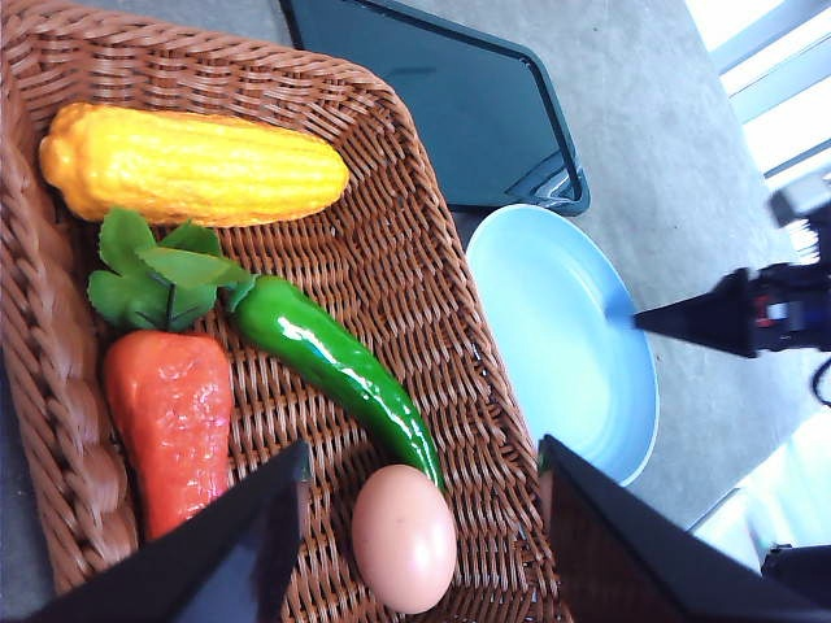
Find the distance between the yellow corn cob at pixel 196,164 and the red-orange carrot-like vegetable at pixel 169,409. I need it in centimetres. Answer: Best guess: 9.4 cm.
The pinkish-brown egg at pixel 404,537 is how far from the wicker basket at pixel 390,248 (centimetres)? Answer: About 14.5 cm.
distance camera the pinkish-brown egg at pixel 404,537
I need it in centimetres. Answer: Its depth is about 23.8 cm.
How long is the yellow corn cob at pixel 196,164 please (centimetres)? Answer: Probably 13.2 cm.
